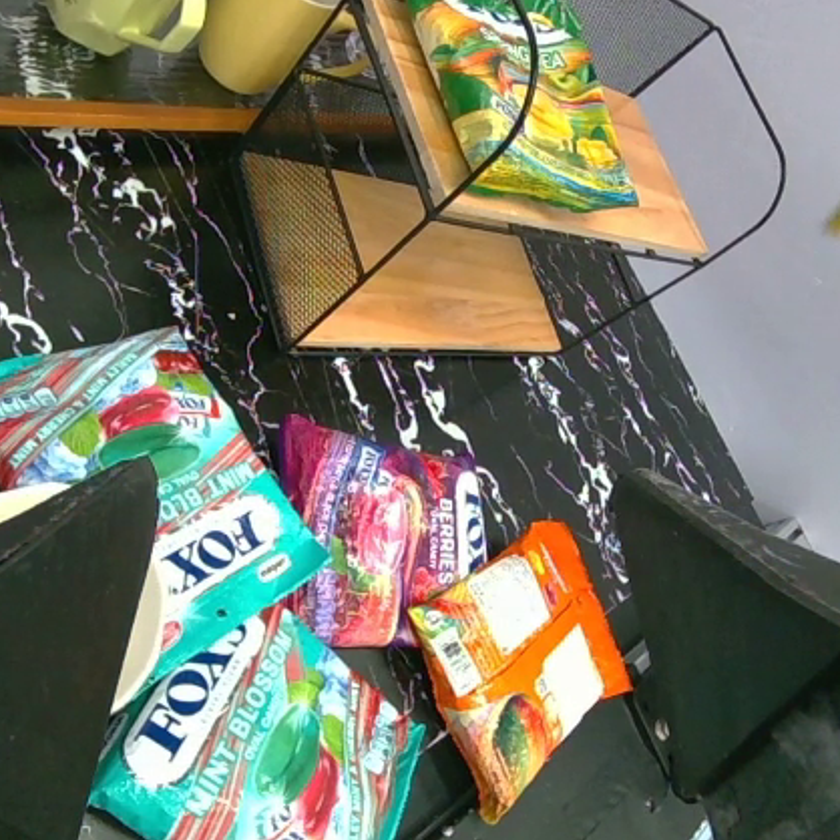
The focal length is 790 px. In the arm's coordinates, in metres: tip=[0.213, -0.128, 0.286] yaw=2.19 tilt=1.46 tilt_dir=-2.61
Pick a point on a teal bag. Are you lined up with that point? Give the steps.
Teal bag: at (260, 746)
Where the gripper would land if lowered vertically: (5, 690)
Gap right in the picture ≈ 0.109 m
Gap up in the picture ≈ -0.016 m
Picture right, in the arm's axes = (cos(yaw), sin(yaw)) = (cos(2.19), sin(2.19)) = (-0.580, 0.814)
Picture up, in the arm's axes = (-sin(yaw), cos(yaw)) = (-0.814, -0.580)
Move = gap right · picture right + gap up · picture up = 0.109 · (-0.580, 0.814) + (-0.016) · (-0.814, -0.580) = (-0.050, 0.098) m
Target = tip + move = (0.213, -0.128) + (-0.050, 0.098) = (0.163, -0.030) m
Distance to move = √((-0.050)² + 0.098²) = 0.110 m
Lined up (within 0.02 m)? 0.110 ≥ 0.02, so no
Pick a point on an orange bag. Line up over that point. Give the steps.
Orange bag: at (519, 642)
Where the gripper would land if lowered vertically: (5, 690)
Gap right in the picture ≈ 0.281 m
Gap up in the picture ≈ 0.057 m
Picture right, in the arm's axes = (cos(yaw), sin(yaw)) = (cos(2.19), sin(2.19)) = (-0.580, 0.814)
Picture up, in the arm's axes = (-sin(yaw), cos(yaw)) = (-0.814, -0.580)
Move = gap right · picture right + gap up · picture up = 0.281 · (-0.580, 0.814) + 0.057 · (-0.814, -0.580) = (-0.209, 0.196) m
Target = tip + move = (0.213, -0.128) + (-0.209, 0.196) = (0.004, 0.068) m
Distance to move = √((-0.209)² + 0.196²) = 0.287 m
Lined up already (within 0.02 m)? 0.287 ≥ 0.02, so no
